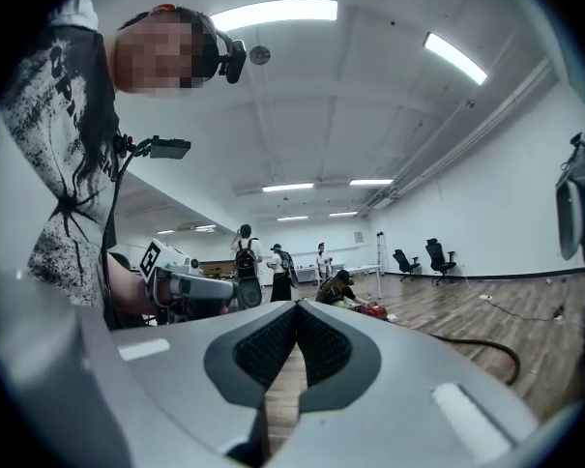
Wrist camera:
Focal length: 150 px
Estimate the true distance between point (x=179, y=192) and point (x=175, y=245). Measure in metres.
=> 4.89 metres
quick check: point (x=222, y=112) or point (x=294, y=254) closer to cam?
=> point (x=222, y=112)
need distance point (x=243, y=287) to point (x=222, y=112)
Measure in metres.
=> 3.06 metres
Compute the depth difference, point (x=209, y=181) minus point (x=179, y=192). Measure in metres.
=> 0.98 metres
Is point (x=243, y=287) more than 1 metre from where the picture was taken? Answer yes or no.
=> yes
